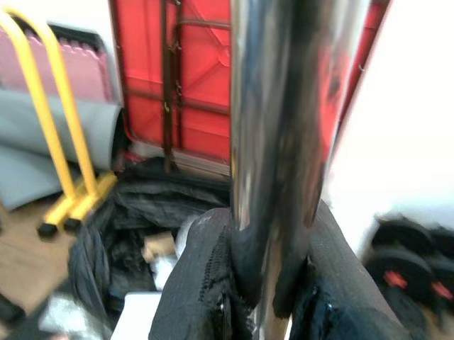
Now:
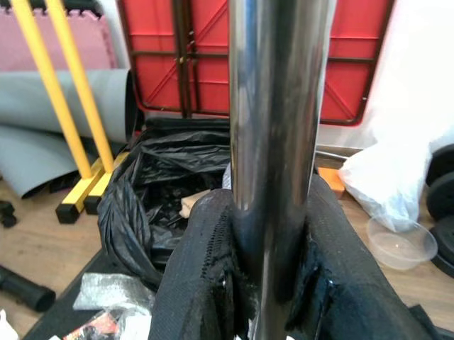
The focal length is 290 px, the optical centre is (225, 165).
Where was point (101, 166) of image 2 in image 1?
[84, 189]
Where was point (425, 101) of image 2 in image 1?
[379, 175]
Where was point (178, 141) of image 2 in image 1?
[149, 193]
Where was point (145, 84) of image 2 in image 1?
[134, 118]
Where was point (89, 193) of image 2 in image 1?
[70, 215]
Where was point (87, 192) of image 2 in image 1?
[69, 214]
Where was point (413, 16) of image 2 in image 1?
[374, 106]
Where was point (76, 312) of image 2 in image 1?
[41, 333]
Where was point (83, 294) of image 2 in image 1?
[49, 316]
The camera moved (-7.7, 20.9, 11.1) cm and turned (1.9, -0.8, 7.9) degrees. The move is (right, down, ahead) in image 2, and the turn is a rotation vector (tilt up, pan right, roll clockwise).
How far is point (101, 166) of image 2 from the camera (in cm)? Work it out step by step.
Same point in image 1: (84, 189)
Lens distortion: small
Corrected for the turn = (84, 189) rotated by (-1.9, 0.8, -7.9) degrees = (94, 217)
Parallax in y = 217 - 166 = 51 px
Pixels from centre = 217 - 165 = 52 px
Depth = (focal length * move down - pixels from centre * move ahead) / parallax = (290 * 20.9 - 52 * 11.1) / 51 = (6061 - 577.2) / 51 = 5483.8 / 51 = 107.5 cm
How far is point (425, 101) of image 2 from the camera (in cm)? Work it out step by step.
Same point in image 1: (379, 175)
Lens distortion: small
Corrected for the turn = (379, 175) rotated by (-1.9, 0.8, -7.9) degrees = (385, 163)
Parallax in y = 163 - 101 = 62 px
Pixels from centre = 163 - 165 = -2 px
Depth = (focal length * move down - pixels from centre * move ahead) / parallax = (290 * 20.9 - (-2) * 11.1) / 62 = (6061 - (-22.2)) / 62 = 6083.2 / 62 = 98.1 cm
